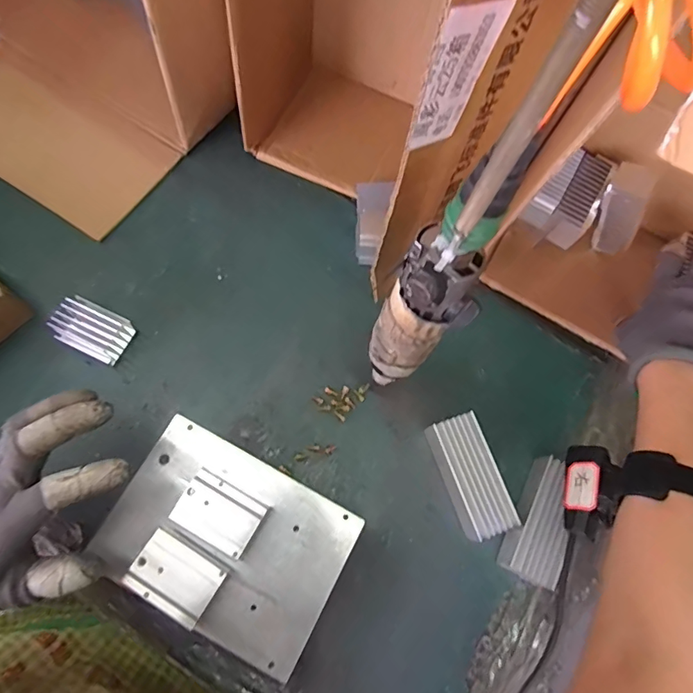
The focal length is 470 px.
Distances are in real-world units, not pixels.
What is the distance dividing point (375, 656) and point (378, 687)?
0.069 ft

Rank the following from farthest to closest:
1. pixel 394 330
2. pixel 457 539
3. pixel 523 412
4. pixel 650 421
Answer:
pixel 523 412, pixel 457 539, pixel 650 421, pixel 394 330

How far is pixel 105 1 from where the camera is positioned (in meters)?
0.55

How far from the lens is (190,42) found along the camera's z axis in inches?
15.42

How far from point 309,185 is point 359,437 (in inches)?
10.86

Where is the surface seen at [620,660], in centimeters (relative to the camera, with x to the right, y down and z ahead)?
(14.1, 16.2, 24.0)

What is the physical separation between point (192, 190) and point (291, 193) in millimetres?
104

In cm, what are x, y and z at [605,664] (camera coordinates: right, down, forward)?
(13.5, 16.6, 24.4)

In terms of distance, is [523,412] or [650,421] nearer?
[650,421]

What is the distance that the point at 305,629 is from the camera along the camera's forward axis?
1.080 feet

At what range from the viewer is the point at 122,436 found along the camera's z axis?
407mm

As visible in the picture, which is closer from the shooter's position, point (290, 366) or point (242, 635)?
point (242, 635)

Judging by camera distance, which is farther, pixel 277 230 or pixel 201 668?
pixel 277 230

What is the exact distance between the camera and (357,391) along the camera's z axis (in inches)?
17.00

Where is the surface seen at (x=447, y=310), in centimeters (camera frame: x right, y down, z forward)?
(5.8, -2.1, 26.8)

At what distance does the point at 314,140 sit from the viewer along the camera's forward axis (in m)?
0.50

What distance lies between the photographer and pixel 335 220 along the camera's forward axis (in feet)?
1.63

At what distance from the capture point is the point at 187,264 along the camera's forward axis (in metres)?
0.46

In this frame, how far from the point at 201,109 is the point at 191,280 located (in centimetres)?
16.6

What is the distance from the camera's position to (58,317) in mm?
398

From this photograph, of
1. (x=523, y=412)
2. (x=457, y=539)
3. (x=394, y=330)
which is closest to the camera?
(x=394, y=330)

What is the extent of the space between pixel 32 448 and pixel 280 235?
30.1 centimetres

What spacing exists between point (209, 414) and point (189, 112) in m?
0.29
